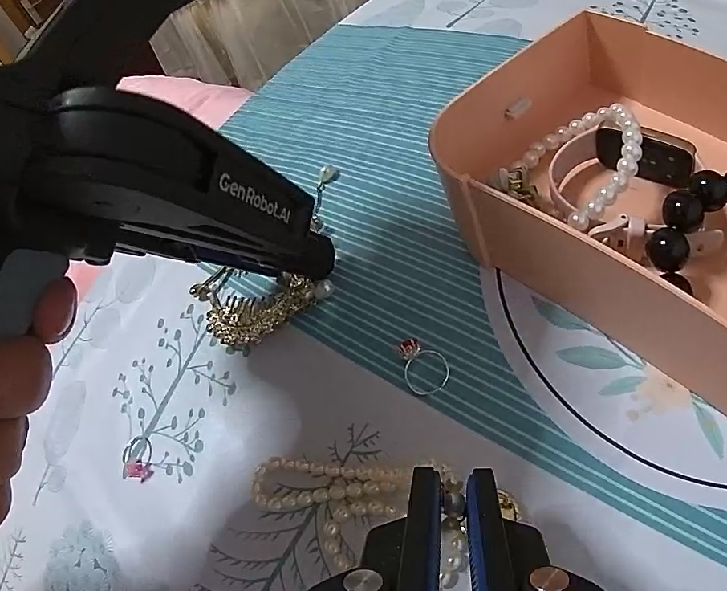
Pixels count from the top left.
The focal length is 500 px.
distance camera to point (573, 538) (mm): 125
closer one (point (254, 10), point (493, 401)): point (493, 401)
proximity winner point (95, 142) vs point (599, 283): point (95, 142)
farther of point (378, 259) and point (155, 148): point (378, 259)
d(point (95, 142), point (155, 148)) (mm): 13
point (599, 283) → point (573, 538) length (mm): 79
